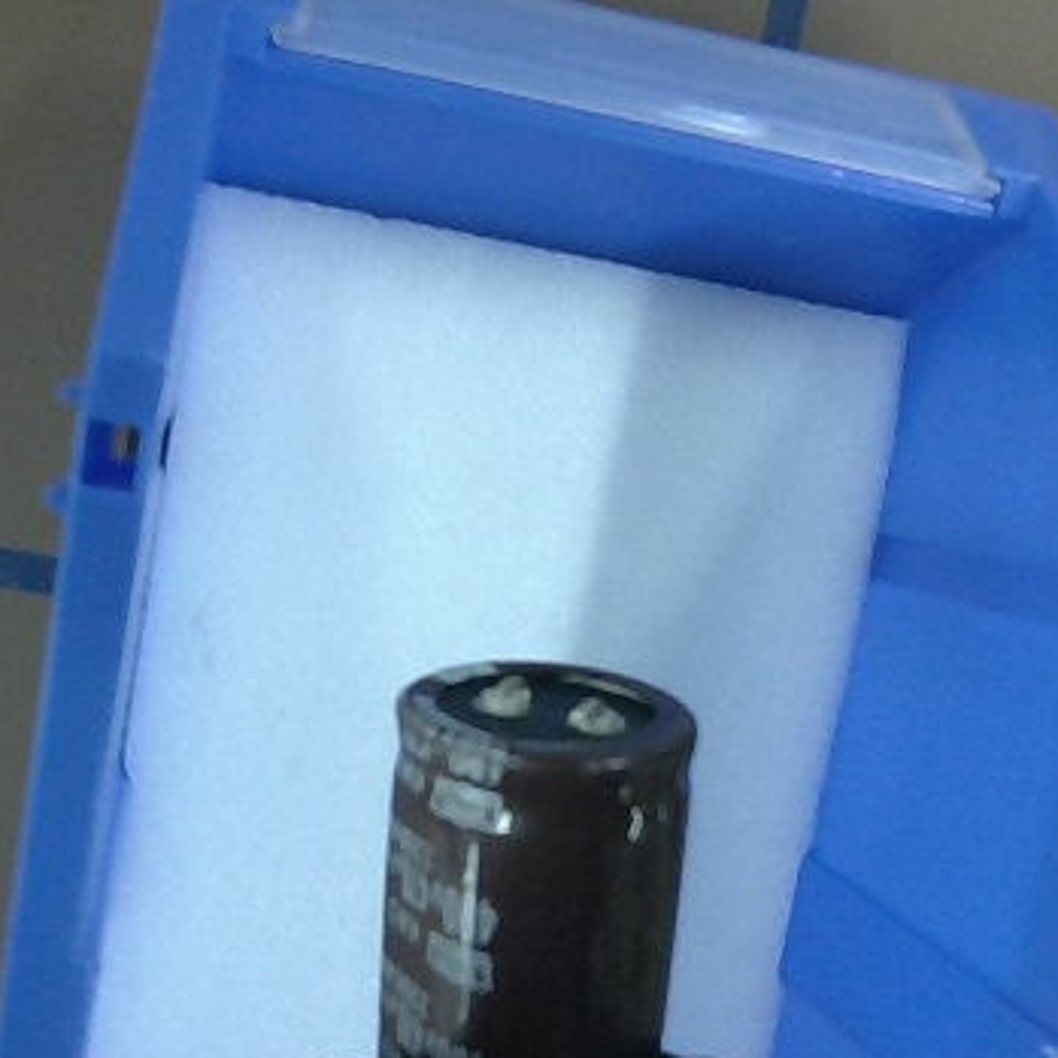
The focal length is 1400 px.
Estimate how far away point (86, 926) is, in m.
0.255
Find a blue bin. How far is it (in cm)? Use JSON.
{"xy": [1011, 904], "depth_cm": 30.3}
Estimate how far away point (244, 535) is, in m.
0.341
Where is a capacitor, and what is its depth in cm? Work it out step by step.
Location: (525, 947)
Edges: (384, 934), (671, 952)
Apparent size = √((671 − 384)² + (952 − 934)²) = 288 px
Physical size ≈ 3.1 cm
Distance = focal length × physical size / apparent size = 1400 × 3.1 / 288 = 15.1 cm
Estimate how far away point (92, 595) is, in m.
0.245
